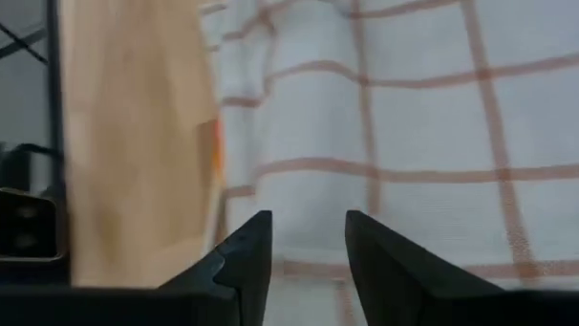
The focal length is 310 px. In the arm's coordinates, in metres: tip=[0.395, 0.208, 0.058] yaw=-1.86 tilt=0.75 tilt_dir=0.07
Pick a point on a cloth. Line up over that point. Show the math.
Cloth: at (405, 103)
Spot straight below the gripper: (332, 237)
Gap right in the picture ≈ 0.043 m
Gap up in the picture ≈ 0.075 m
Picture right, in the arm's axes = (cos(yaw), sin(yaw)) = (cos(-1.86), sin(-1.86)) = (-0.285, -0.958)
Picture up, in the arm's axes = (-sin(yaw), cos(yaw)) = (0.958, -0.285)
Move = gap right * picture right + gap up * picture up = 0.043 * (-0.285, -0.958) + 0.075 * (0.958, -0.285) = (0.060, -0.063) m
Goal = tip + move = (0.395, 0.208) + (0.060, -0.063) = (0.455, 0.145) m
Distance to move = sqrt(0.060^2 + (-0.063)^2) = 0.087 m
Already lined up (within 0.02 m)? 0.087 >= 0.02, so no
